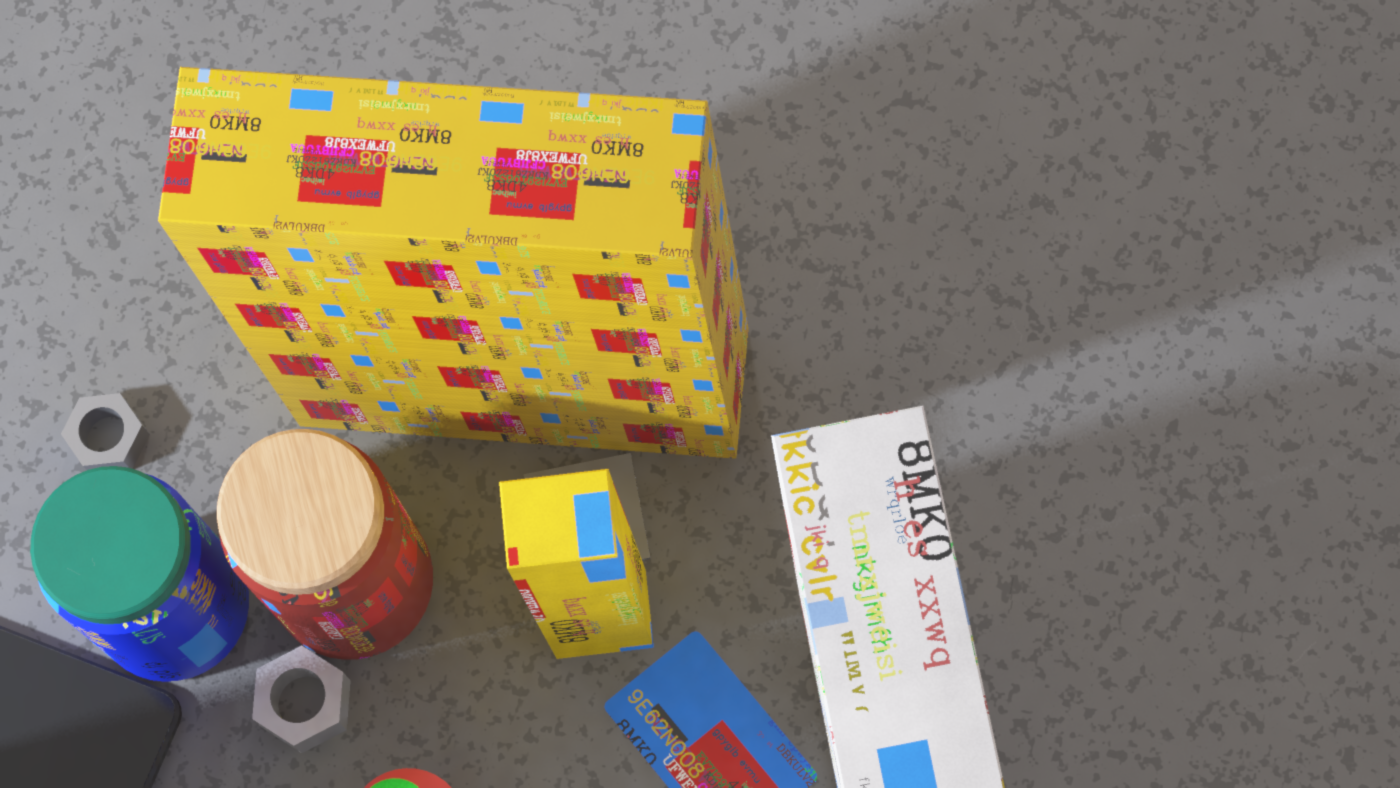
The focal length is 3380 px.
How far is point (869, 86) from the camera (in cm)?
156.3
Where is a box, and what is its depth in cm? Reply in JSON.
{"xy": [577, 563], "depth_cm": 132.8}
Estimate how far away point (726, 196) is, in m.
1.553
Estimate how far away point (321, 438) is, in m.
1.386
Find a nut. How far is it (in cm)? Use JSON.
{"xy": [285, 674], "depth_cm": 149.0}
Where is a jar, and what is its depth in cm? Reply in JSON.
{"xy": [324, 543], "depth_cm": 137.4}
